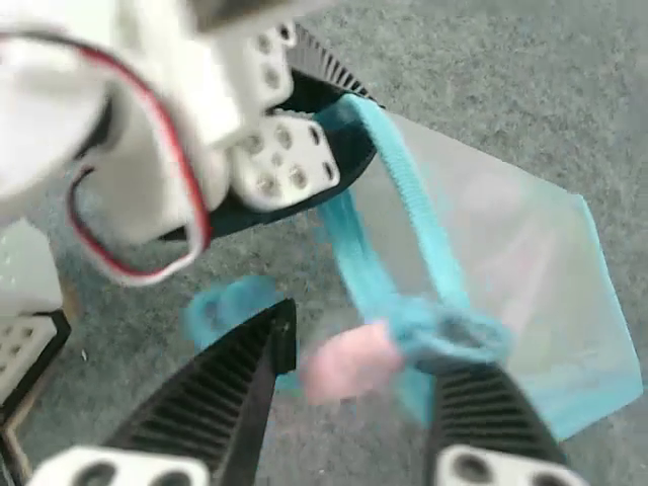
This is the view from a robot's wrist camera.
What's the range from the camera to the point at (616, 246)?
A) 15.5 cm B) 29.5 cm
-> B)
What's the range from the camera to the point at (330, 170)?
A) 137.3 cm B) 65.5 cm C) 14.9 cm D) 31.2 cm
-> C)
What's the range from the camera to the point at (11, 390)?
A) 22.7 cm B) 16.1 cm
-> A)
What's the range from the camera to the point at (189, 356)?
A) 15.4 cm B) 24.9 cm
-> B)
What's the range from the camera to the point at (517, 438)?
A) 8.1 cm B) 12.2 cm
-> A)
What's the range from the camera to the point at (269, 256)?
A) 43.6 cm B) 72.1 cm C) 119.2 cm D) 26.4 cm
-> D)
